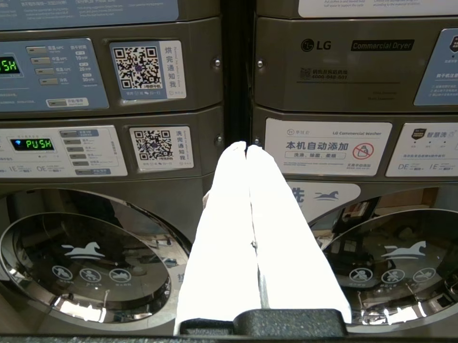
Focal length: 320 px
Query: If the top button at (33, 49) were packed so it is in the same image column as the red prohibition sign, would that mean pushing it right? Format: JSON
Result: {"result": "yes"}
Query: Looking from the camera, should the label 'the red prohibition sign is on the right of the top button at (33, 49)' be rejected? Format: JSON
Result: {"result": "no"}
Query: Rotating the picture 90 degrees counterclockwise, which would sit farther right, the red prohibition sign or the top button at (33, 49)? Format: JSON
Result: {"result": "the red prohibition sign"}
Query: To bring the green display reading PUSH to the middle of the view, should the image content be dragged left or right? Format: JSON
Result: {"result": "right"}
